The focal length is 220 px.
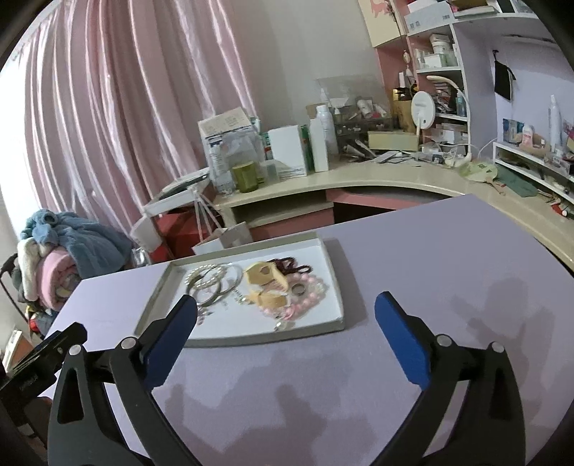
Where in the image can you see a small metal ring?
(297, 288)

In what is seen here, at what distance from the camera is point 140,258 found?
0.802 meters

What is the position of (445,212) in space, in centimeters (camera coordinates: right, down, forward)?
(33.8, -4.5, 38.1)

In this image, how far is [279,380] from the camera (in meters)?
0.196

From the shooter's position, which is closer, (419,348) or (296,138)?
(419,348)

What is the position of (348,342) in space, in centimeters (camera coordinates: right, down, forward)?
(6.8, 12.2, 21.8)

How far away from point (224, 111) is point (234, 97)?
86 millimetres

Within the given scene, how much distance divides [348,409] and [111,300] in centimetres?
50.0

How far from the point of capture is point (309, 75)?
876 mm

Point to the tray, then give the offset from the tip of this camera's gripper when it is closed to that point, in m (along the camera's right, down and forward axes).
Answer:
(157, 297), offset (-0.226, 0.075, 0.198)

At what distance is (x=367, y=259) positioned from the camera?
0.330 metres

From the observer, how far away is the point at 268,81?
2.825ft

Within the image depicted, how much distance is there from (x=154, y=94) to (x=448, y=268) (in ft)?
3.863

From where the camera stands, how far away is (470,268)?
245mm

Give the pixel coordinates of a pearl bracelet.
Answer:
[204, 277]

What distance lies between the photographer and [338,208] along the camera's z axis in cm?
83.4

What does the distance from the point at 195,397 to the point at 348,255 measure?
303mm

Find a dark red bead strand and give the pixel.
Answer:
(290, 265)

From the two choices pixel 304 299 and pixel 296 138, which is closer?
pixel 304 299

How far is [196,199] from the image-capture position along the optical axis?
25.85 inches

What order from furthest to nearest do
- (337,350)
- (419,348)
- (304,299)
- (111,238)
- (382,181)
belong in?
1. (111,238)
2. (382,181)
3. (304,299)
4. (337,350)
5. (419,348)
